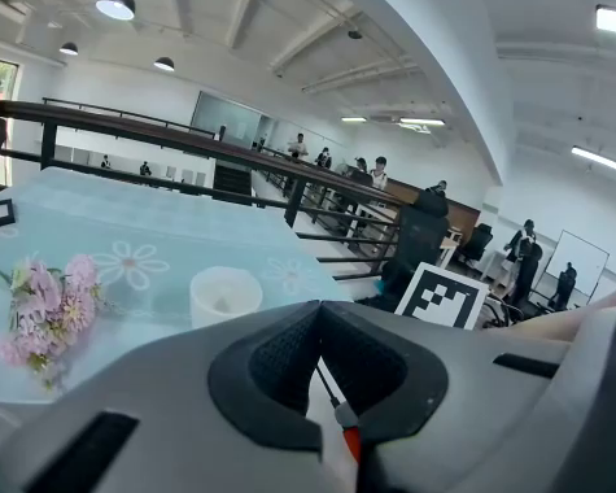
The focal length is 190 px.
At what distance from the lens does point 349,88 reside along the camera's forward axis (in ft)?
14.02

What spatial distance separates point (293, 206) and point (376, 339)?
1087mm

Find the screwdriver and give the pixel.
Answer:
(349, 441)

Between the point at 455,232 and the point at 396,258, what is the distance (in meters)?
3.83

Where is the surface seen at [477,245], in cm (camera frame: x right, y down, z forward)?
(408.2, 15.4, 385.0)

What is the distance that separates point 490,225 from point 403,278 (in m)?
4.43

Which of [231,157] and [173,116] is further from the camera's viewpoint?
[173,116]

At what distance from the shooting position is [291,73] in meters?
4.39

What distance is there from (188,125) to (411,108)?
6.26m

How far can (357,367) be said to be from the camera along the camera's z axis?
3.40 inches

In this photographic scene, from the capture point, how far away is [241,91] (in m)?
4.39

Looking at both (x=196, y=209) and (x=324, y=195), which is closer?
(x=196, y=209)

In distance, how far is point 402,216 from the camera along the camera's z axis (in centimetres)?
154.0

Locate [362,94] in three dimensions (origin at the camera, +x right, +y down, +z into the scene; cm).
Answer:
(153.0, -422.6, 430.8)

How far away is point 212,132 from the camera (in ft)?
15.76

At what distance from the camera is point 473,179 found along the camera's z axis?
3828mm

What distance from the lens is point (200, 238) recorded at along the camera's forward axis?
0.50 m

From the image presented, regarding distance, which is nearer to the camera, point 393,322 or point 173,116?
point 393,322
